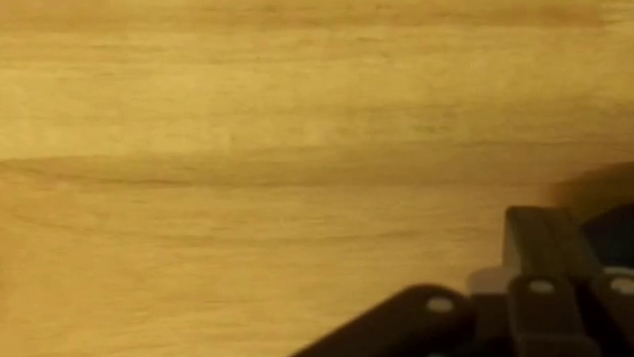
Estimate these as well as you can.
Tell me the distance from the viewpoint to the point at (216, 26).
About 21.9cm.

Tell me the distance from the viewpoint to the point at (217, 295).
About 25.1cm.

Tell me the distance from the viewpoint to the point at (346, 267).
About 24.2cm.

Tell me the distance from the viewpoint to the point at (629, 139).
About 21.6cm.

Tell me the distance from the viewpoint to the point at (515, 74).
About 21.4cm.

